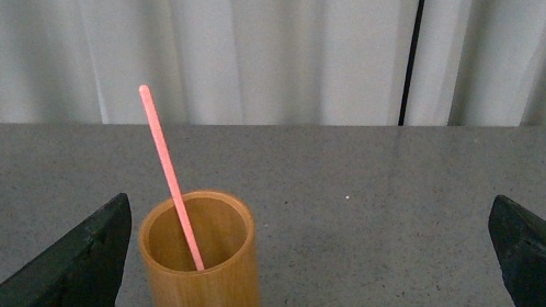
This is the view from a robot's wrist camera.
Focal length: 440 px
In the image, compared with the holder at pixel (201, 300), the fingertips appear higher.
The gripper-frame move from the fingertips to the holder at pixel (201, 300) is 48 mm to the left, 165 mm down and 95 mm forward.
